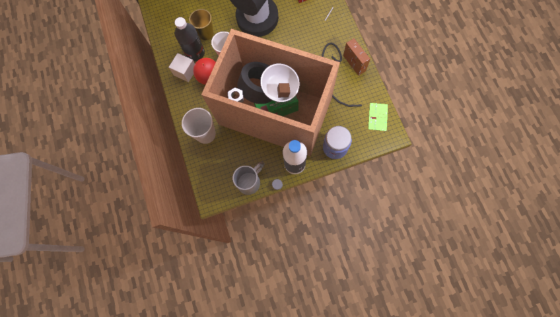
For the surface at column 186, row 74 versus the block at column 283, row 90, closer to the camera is the block at column 283, row 90.
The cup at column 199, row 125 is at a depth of 1142 mm.
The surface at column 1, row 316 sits 1905 mm from the camera.
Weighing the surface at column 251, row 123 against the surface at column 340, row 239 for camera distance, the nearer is the surface at column 251, row 123.
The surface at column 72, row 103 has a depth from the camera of 2194 mm.
